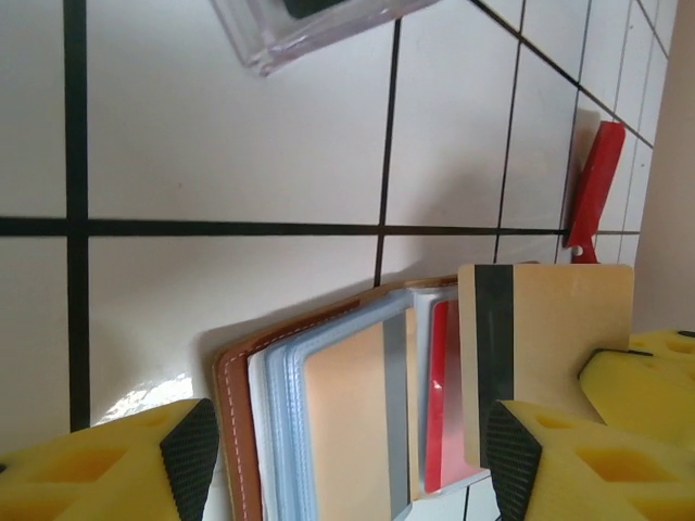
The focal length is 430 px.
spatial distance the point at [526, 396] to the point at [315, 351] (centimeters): 8.3
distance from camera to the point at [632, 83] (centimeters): 39.2
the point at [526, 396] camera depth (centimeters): 15.6
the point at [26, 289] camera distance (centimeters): 8.4
